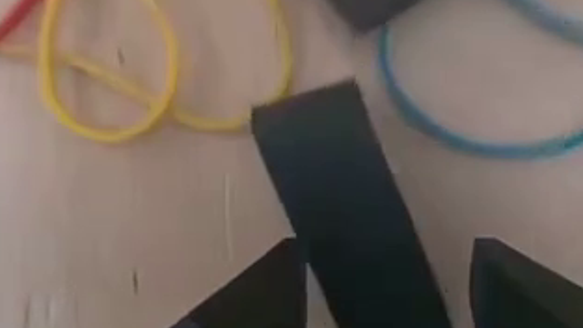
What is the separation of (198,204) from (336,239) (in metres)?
0.032

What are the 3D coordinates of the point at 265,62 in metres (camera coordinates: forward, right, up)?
(0.118, -0.005, 0.020)

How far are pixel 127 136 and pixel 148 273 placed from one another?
2.7 centimetres

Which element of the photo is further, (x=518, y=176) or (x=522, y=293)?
(x=518, y=176)

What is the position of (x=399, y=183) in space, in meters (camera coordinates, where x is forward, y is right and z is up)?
(0.115, 0.021, -0.004)

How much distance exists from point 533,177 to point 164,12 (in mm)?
78

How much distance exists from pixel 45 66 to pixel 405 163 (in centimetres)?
7.3

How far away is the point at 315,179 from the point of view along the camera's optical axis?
10.2 cm

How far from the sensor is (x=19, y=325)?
0.407ft

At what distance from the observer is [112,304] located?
0.399ft

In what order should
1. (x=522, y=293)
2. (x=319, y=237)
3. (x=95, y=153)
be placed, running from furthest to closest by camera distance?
(x=95, y=153)
(x=319, y=237)
(x=522, y=293)

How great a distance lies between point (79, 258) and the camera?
123mm

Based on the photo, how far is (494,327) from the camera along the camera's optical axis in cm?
9.2

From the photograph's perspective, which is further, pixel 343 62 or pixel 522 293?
pixel 343 62

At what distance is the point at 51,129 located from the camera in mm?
123

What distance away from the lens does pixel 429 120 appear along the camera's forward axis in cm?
11.4

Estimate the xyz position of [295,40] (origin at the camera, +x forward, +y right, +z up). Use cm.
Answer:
(11.7, 0.1, 2.4)

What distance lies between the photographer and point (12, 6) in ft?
0.408

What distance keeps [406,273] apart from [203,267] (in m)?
0.041

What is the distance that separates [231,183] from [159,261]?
0.021 meters

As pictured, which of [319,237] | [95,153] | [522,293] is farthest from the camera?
[95,153]

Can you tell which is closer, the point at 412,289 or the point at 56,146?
the point at 412,289

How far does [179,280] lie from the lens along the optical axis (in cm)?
12.0
